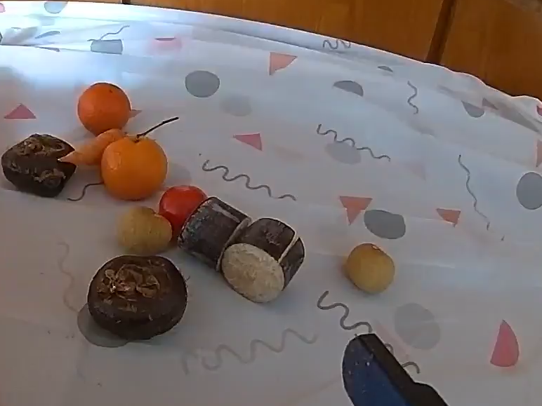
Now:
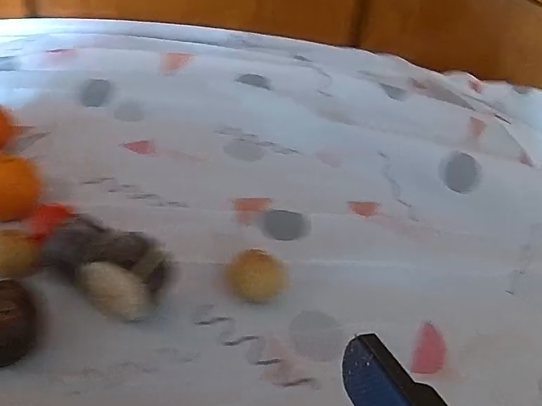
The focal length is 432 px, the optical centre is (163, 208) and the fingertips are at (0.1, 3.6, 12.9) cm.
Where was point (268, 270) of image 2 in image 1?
[382, 264]
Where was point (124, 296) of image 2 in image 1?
[262, 279]
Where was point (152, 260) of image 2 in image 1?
[292, 246]
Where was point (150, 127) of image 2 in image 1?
[257, 121]
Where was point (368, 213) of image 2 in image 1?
[454, 221]
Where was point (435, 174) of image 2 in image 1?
[510, 191]
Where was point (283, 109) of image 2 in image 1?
[376, 116]
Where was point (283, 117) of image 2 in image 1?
[377, 124]
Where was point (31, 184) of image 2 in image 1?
[160, 165]
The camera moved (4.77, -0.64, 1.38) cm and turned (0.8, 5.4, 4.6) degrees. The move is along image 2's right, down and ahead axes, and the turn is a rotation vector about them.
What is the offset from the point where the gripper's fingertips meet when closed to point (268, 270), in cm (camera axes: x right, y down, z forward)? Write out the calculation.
Match in image 1: (382, 264)
Lens distortion: too large to triangulate
Depth by eye ≈ 20.6 cm
Right of the camera = (x - centre x) × depth / focal length = (268 - 163) × 20.6 / 432 = 5.0 cm
Down from the camera = (y - centre y) × depth / focal length = (270 - 208) × 20.6 / 432 = 3.0 cm
From the fingertips = (right, down, depth) - fingertips = (5.0, 3.0, 20.6) - (0.1, 3.6, 12.9) = (4.9, -0.6, 7.7) cm
If I closed now, would that point be between the fingertips? no
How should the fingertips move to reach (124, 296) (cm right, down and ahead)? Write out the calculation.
Match in image 1: (262, 279)
Lens distortion: small
Corrected for the turn = (262, 279) rotated by (-0.8, -5.4, -4.6) degrees = (226, 277)
Shift in x = 226 - 124 = 102 px
Pixels from centre = 226 - 163 = 63 px
Depth = (focal length × move right - pixels from centre × move ahead) / shift = (432 × 4.77 - 63 × 1.38) / 102 = (2060.64 - 86.94) / 102 = 1973.7 / 102 = 19.4 cm
Right of the camera = (x - centre x) × depth / focal length = (124 - 163) × 19.4 / 432 = -1.8 cm
Down from the camera = (y - centre y) × depth / focal length = (296 - 208) × 19.4 / 432 = 4.0 cm
From the fingertips = (right, down, depth) - fingertips = (-1.8, 4.0, 19.4) - (0.1, 3.6, 12.9) = (-1.9, 0.4, 6.5) cm
If I closed now, would that point be between the fingertips? no
